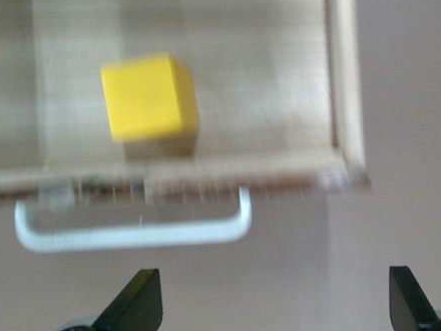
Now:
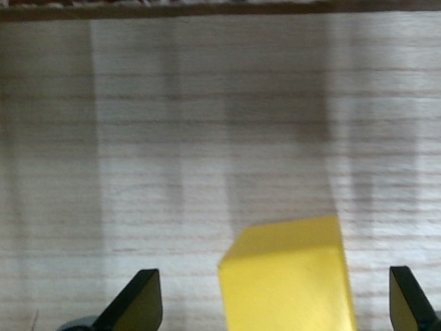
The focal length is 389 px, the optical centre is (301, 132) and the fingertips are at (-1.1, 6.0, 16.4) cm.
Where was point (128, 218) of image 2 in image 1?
[53, 72]
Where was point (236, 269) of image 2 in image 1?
[112, 74]
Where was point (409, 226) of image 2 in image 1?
[231, 71]
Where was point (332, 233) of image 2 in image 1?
[173, 57]
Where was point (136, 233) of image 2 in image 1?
[59, 82]
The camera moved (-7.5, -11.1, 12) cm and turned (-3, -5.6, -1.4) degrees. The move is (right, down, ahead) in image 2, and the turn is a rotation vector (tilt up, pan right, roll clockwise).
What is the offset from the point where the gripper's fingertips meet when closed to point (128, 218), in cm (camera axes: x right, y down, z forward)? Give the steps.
Same point in image 1: (53, 72)
Lens distortion: small
With the camera's turn undone = (53, 72) rotated by (3, 5.6, 1.4) degrees = (103, 49)
Parallax in y = 49 − 218 = -169 px
Pixels from centre = 49 − 132 = -83 px
Depth = (focal length × move down − pixels from centre × move ahead) / parallax = (389 × (-11.1) − (-83) × 12) / (-169) = (-4317.9 − (-996)) / (-169) = -3321.9 / (-169) = 19.7 cm
Right of the camera = (x − centre x) × depth / focal length = (128 − 301) × 19.7 / 389 = -8.8 cm
Down from the camera = (y − centre y) × depth / focal length = (218 − 132) × 19.7 / 389 = 4.4 cm
From the fingertips = (right, down, depth) − fingertips = (-8.8, 4.4, 19.7) − (-1.1, 6.0, 16.4) = (-7.7, -1.6, 3.3) cm
Between the fingers? no
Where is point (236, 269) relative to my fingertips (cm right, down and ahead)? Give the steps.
Same point in image 1: (112, 74)
Lens distortion: small
With the camera's turn undone = (112, 74) rotated by (3, 5.6, 1.4) degrees = (157, 52)
Parallax in y = 52 − 269 = -217 px
Pixels from centre = 52 − 132 = -80 px
Depth = (focal length × move down − pixels from centre × move ahead) / parallax = (389 × (-11.1) − (-80) × 12) / (-217) = (-4317.9 − (-960)) / (-217) = -3357.9 / (-217) = 15.5 cm
Right of the camera = (x − centre x) × depth / focal length = (236 − 301) × 15.5 / 389 = -2.6 cm
Down from the camera = (y − centre y) × depth / focal length = (269 − 132) × 15.5 / 389 = 5.5 cm
From the fingertips = (right, down, depth) − fingertips = (-2.6, 5.5, 15.5) − (-1.1, 6.0, 16.4) = (-1.5, -0.5, -0.9) cm
Between the fingers? yes
